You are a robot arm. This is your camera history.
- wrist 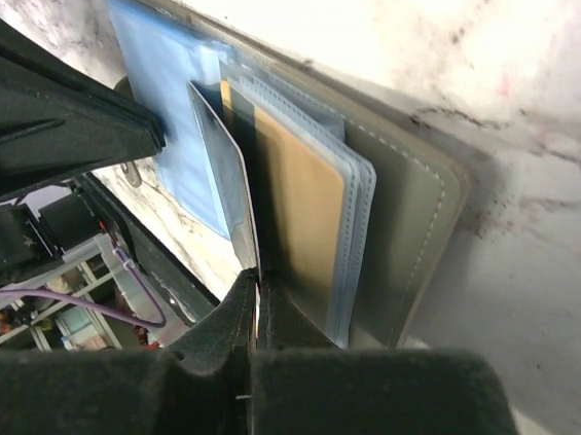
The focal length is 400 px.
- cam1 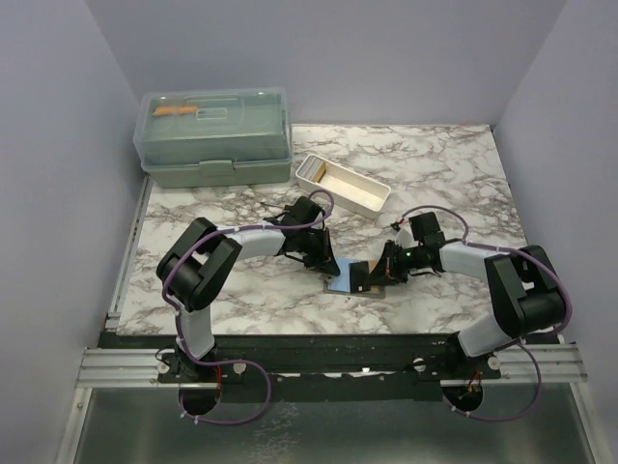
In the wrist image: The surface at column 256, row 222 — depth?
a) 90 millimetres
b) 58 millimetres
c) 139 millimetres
c) 139 millimetres
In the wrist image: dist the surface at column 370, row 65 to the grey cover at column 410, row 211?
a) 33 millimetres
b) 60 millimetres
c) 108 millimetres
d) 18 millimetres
a) 33 millimetres
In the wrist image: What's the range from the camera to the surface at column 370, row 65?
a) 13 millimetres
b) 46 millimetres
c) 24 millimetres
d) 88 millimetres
d) 88 millimetres
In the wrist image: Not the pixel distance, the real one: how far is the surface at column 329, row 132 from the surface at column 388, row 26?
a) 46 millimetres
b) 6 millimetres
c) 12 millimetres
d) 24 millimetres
d) 24 millimetres
